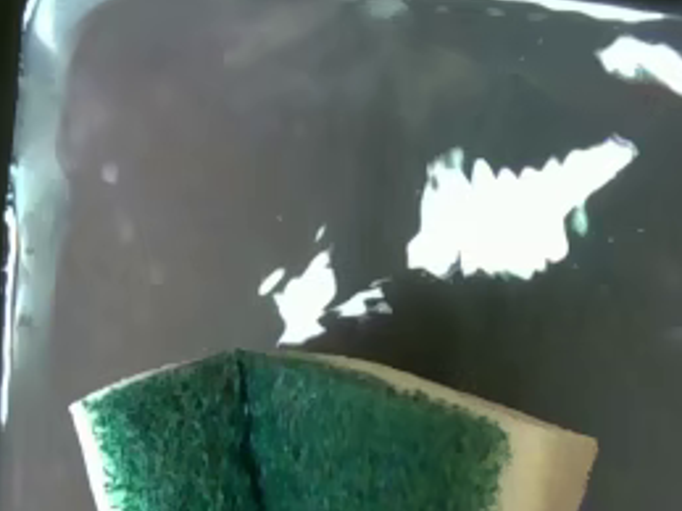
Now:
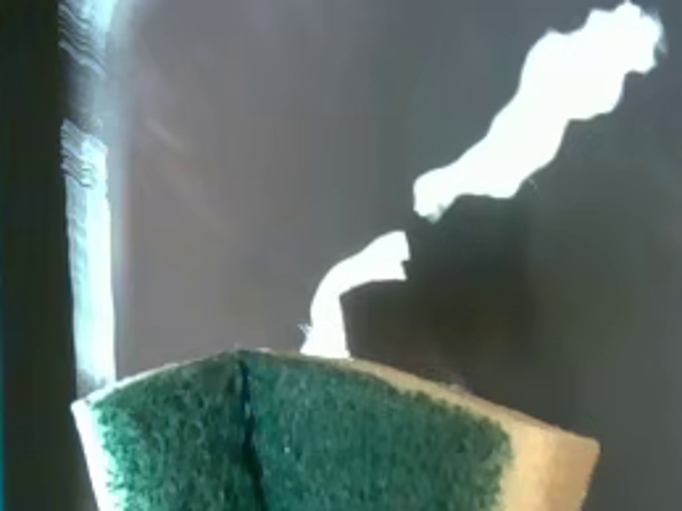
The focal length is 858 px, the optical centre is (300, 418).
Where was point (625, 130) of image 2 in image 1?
[623, 211]
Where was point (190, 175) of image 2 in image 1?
[123, 215]
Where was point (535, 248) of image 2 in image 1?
[513, 336]
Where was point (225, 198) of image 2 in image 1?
[160, 246]
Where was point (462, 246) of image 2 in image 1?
[429, 325]
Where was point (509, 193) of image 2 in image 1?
[487, 270]
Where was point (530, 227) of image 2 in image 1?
[509, 311]
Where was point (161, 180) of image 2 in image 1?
[89, 218]
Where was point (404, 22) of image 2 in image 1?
[382, 66]
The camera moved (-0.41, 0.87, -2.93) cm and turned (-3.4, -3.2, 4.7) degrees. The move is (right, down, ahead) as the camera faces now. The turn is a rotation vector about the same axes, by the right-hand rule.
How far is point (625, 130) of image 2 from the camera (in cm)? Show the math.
Same point in image 1: (623, 211)
Lens distortion: small
With the camera's turn undone = (623, 211) rotated by (3.4, 3.2, -4.7) degrees = (664, 122)
Shift in x = 664 − 625 = 39 px
Pixels from centre = 664 − 300 = 364 px
Depth = (focal length × move right − pixels from centre × move ahead) / shift = (858 × (-0.41) − 364 × (-2.93)) / 39 = (-351.78 − (-1066.52)) / 39 = 714.74 / 39 = 18.3 cm
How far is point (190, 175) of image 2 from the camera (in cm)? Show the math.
Same point in image 1: (123, 215)
Lens distortion: small
With the camera's turn undone = (123, 215) rotated by (3.4, 3.2, -4.7) degrees = (152, 176)
Shift in x = 152 − 190 = -38 px
Pixels from centre = 152 − 300 = -148 px
Depth = (focal length × move right − pixels from centre × move ahead) / shift = (858 × (-0.41) − (-148) × (-2.93)) / (-38) = (-351.78 − 433.64) / (-38) = -785.42 / (-38) = 20.7 cm
